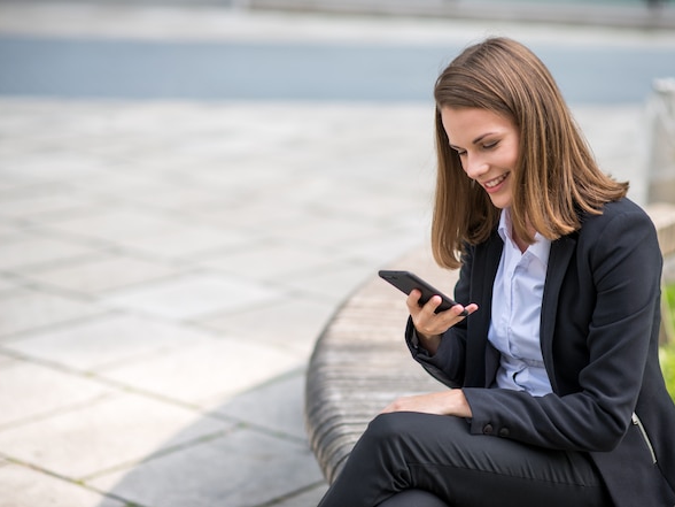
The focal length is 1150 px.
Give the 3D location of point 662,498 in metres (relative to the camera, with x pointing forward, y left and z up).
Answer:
(2.47, -0.70, -0.52)

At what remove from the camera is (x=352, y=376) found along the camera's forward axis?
140 inches

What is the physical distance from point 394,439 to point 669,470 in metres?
0.61

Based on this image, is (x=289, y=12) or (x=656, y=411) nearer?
(x=656, y=411)

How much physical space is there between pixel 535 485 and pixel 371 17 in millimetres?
20199

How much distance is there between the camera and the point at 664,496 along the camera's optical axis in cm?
247

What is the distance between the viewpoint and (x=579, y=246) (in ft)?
8.02

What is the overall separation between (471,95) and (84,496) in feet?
6.49

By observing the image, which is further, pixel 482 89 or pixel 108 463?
pixel 108 463

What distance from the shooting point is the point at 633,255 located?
2.38 metres

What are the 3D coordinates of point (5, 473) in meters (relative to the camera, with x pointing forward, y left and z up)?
(3.78, 1.09, -0.72)

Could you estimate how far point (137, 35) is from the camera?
719 inches

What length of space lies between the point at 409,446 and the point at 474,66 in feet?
2.66

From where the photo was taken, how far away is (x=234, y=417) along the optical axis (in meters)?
4.39

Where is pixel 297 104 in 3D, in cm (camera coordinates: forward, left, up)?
(1258, 43, 163)

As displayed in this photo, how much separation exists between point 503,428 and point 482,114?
0.66 meters

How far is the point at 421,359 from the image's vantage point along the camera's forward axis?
9.04 ft

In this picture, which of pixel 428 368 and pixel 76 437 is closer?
pixel 428 368

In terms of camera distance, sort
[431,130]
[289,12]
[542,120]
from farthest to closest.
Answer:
[289,12], [431,130], [542,120]

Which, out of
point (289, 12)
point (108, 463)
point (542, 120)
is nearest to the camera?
point (542, 120)

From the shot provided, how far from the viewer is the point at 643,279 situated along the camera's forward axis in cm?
237

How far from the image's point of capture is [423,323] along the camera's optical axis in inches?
103

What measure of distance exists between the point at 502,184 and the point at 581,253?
0.79 feet
